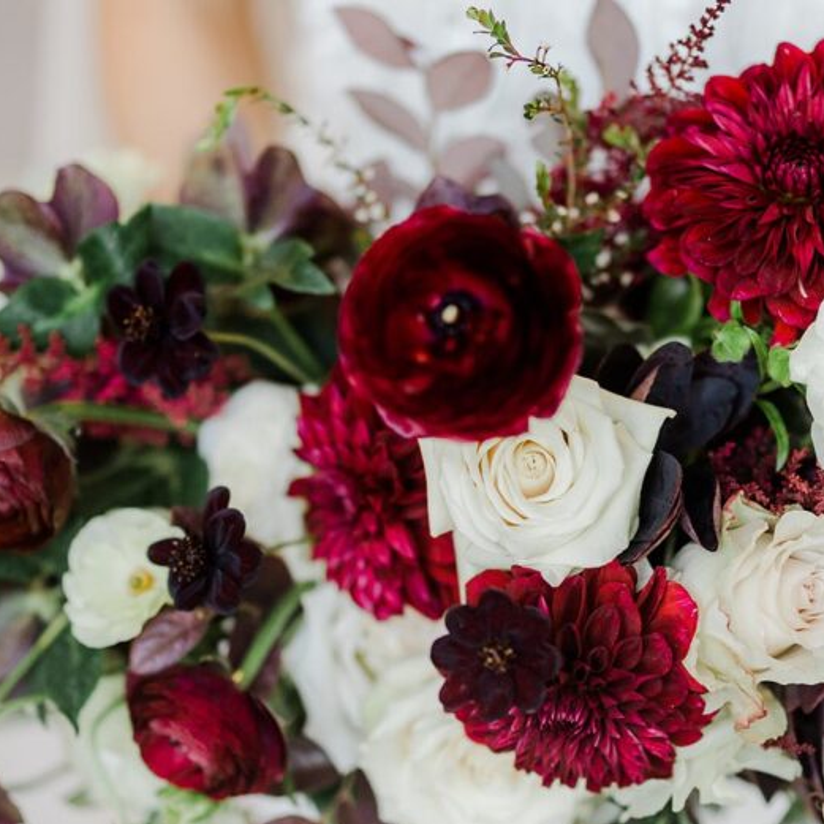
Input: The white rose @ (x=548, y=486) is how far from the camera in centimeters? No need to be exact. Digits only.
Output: 47
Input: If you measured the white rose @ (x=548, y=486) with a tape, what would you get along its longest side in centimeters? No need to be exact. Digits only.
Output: 8
